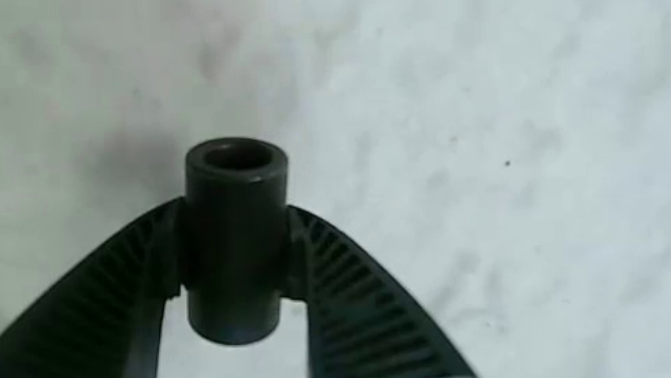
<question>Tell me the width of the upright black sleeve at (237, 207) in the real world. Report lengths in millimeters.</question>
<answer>18 mm</answer>
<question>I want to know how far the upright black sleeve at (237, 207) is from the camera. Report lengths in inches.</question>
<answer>4.4 in</answer>
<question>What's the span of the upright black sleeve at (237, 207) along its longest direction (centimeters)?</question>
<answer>4.1 cm</answer>
